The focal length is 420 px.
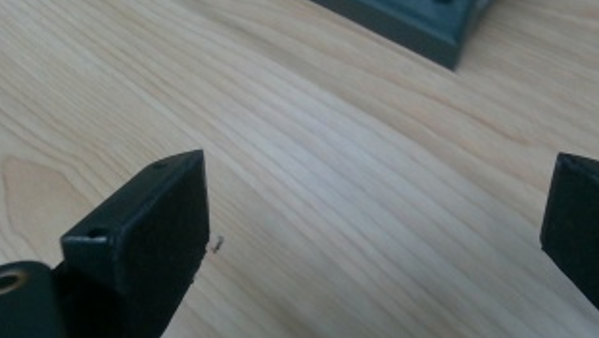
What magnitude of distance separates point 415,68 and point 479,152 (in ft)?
0.156

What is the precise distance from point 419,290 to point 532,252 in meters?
0.039

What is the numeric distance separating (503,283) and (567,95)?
86mm

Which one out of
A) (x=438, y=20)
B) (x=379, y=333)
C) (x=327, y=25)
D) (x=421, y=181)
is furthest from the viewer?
(x=327, y=25)

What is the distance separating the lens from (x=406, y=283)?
0.417 feet

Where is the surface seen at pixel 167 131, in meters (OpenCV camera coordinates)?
(-0.050, -0.014, 0.164)

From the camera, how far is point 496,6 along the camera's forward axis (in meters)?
0.188

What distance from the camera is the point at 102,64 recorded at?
187 millimetres

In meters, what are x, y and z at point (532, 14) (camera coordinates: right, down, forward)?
(0.109, -0.072, 0.183)

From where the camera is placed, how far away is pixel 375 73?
0.562ft

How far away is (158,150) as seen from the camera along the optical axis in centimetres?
15.9

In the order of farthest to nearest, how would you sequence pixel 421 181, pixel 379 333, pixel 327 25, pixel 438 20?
1. pixel 327 25
2. pixel 438 20
3. pixel 421 181
4. pixel 379 333

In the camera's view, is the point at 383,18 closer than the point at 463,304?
No

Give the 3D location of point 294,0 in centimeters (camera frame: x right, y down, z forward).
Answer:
(-0.2, -8.2, 20.1)

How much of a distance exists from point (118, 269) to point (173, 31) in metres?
0.156

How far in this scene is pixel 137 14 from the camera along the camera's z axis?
0.204 m

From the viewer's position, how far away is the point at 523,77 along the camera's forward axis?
0.165 meters

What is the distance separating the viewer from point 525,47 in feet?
0.568

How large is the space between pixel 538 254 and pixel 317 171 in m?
0.077

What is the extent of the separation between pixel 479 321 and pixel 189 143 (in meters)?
0.115

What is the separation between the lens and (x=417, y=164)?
14.8 centimetres

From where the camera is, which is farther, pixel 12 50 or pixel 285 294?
pixel 12 50
